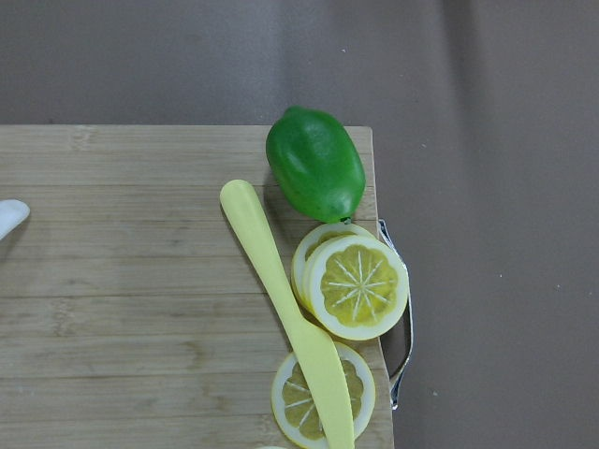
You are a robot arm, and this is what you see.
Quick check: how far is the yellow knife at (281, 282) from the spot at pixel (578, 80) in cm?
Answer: 27.5 cm.
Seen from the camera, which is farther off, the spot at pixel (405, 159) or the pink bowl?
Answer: Not in the image.
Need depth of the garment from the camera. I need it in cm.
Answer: Garment not visible.
